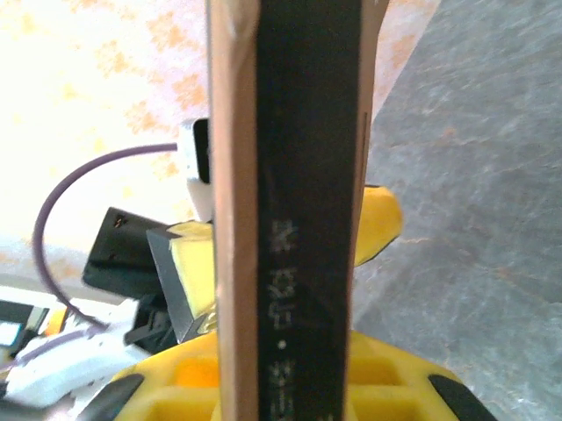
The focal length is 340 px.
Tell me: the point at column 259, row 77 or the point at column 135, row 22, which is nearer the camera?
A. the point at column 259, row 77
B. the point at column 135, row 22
A
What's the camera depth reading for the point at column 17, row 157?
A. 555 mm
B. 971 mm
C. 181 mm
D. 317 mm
A
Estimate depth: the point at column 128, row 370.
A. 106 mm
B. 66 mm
B
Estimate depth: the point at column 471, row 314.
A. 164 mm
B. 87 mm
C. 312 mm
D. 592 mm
C
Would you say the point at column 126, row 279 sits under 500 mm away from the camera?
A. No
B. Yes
B
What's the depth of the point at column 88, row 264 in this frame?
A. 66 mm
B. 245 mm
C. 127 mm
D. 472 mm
B
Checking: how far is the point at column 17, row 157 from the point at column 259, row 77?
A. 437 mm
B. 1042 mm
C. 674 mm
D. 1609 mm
C
